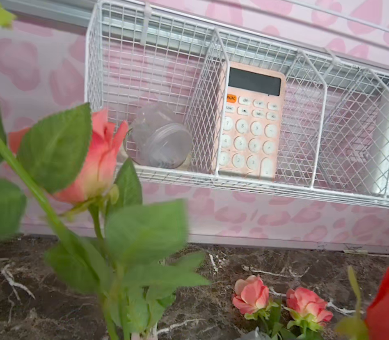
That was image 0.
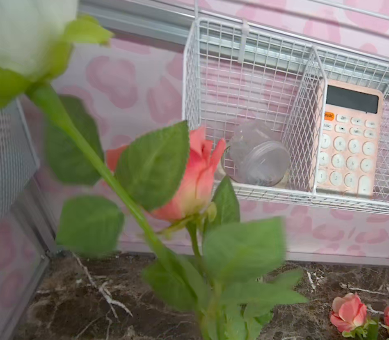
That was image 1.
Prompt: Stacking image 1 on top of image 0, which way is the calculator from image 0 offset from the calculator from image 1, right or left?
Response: left

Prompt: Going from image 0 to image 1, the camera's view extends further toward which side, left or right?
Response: left

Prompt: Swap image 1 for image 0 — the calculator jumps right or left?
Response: left

